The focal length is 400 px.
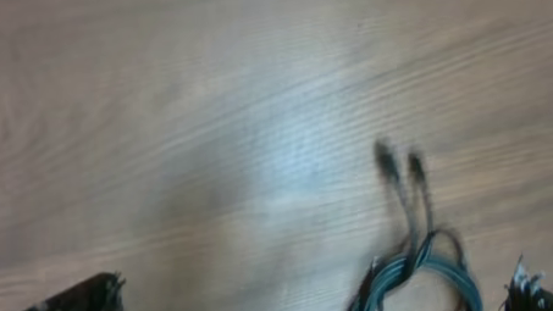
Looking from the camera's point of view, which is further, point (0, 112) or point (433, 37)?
point (433, 37)

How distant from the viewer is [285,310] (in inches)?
14.22

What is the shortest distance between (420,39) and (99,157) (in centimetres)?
32.2

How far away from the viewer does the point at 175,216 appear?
1.184 feet

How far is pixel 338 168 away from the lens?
14.69 inches

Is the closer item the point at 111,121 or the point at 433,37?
the point at 111,121

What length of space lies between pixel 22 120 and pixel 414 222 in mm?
361

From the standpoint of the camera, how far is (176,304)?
0.36 m

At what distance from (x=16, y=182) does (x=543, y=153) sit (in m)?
0.50

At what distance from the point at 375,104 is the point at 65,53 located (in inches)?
11.11

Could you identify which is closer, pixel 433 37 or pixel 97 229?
pixel 97 229

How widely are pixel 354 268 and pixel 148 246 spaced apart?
18.7 centimetres

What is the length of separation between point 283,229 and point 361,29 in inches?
8.18

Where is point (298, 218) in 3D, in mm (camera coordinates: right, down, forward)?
(21, 59, 368)

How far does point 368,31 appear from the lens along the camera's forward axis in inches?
15.14

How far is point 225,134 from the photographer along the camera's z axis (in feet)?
1.21

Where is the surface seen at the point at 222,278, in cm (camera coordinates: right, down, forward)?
(-4.7, 11.0, 36.0)

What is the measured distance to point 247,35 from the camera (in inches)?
14.81

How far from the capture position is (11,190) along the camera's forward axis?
355 millimetres

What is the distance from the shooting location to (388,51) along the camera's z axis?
0.38 m

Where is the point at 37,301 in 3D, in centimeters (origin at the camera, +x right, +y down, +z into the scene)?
(-19.7, 12.2, 34.9)
